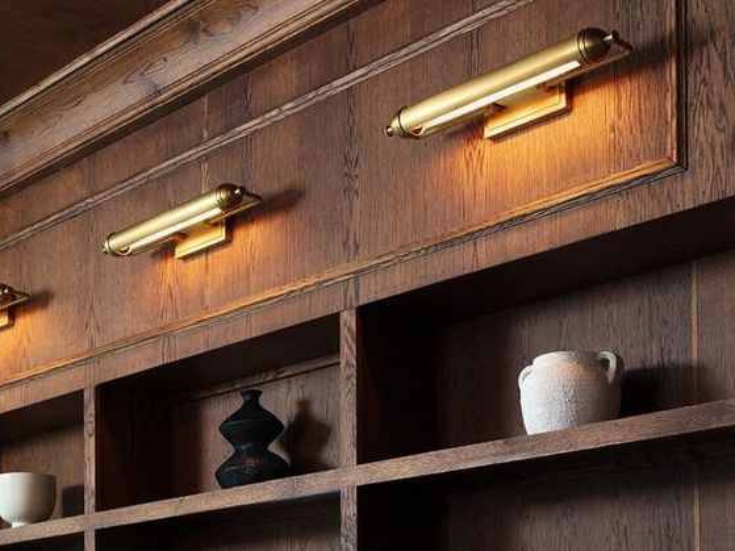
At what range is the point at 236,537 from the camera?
3149mm

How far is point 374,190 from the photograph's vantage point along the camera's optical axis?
2.60 meters

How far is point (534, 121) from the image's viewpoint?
2333mm

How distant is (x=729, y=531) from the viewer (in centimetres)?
222

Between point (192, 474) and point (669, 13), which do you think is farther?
point (192, 474)

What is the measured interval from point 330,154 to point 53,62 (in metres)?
0.89

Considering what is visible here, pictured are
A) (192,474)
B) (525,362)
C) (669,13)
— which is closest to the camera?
(669,13)

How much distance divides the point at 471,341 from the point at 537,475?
304 mm

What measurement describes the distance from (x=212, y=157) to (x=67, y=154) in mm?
541

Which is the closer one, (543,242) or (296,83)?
(543,242)

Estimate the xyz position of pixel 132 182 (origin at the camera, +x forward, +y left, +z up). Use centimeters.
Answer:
(324, 53, 21)

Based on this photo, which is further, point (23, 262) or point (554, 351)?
point (23, 262)

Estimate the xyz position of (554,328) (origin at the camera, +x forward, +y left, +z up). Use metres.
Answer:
(2.54, -0.32, -0.09)

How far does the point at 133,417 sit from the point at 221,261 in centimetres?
57

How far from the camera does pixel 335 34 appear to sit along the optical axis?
2759mm

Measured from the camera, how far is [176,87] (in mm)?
3058

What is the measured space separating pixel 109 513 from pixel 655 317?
1.33 metres

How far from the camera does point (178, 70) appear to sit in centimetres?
305

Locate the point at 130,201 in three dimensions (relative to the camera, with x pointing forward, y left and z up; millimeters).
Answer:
(3240, 529, 165)

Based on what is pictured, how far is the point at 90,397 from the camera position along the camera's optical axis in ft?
10.6

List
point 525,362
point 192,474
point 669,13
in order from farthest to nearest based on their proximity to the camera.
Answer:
point 192,474
point 525,362
point 669,13

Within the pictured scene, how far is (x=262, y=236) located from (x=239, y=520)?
26.5 inches

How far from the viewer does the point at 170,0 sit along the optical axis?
2.99 meters
